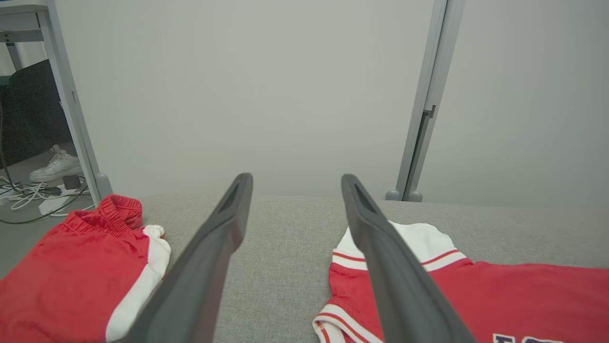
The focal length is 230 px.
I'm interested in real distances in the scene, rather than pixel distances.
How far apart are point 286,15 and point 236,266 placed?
56.2cm

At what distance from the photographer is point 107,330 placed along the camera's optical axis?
18.0 cm

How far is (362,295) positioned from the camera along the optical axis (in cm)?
23.7

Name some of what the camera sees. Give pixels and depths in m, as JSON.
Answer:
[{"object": "white shoe", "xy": [56, 166], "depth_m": 1.069}]

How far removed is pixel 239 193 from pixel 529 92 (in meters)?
0.822

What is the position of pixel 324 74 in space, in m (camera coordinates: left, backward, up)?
(-0.054, -0.604, 0.238)

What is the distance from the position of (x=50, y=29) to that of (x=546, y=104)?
137.3cm

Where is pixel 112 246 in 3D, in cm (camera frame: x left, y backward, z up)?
(22.1, -25.9, -9.3)

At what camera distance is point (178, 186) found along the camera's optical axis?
76.0cm

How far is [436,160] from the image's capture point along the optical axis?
0.680m

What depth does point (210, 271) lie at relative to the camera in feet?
0.209

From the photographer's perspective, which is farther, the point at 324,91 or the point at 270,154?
the point at 270,154

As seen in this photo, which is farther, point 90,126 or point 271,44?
point 90,126

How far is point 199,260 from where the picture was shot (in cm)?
6.4

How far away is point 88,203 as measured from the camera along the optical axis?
1.030m

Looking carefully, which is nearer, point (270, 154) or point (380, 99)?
point (380, 99)

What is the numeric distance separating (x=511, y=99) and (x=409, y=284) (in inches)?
30.64

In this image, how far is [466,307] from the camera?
0.225m
